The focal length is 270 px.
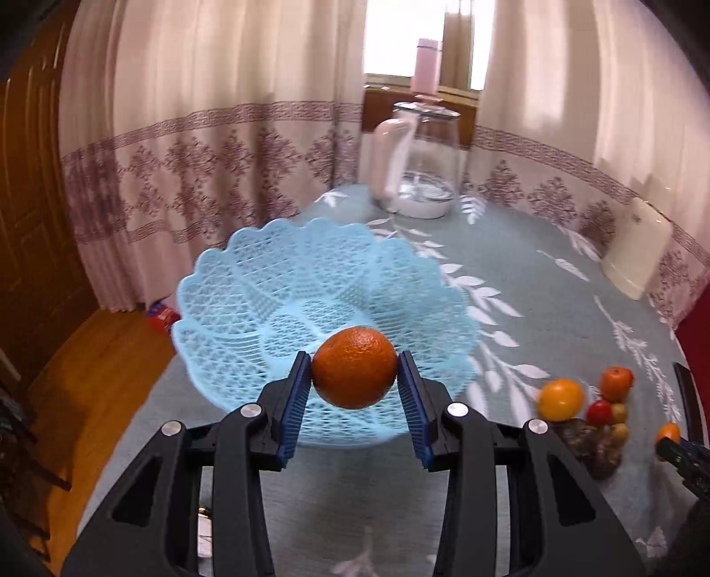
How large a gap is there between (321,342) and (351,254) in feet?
0.315

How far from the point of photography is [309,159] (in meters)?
0.597

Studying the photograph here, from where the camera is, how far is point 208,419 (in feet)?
0.506

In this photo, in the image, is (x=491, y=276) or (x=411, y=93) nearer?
(x=491, y=276)

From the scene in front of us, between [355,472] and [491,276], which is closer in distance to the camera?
[355,472]

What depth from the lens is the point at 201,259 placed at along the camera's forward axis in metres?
0.180

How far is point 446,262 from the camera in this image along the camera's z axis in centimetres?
33.4

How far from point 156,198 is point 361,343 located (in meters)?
1.120

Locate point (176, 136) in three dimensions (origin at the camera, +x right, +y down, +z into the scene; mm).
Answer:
(-569, -502, 644)

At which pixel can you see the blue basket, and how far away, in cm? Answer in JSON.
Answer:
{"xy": [275, 288], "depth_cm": 24.0}

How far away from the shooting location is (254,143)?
1.941ft

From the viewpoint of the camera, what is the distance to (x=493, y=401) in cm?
18.9

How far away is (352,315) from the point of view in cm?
24.8

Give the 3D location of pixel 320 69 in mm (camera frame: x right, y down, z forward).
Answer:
(-71, -496, 463)

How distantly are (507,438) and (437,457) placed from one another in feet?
0.080

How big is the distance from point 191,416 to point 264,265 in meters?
0.142

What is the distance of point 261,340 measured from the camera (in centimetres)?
20.6

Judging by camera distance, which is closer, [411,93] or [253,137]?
[411,93]
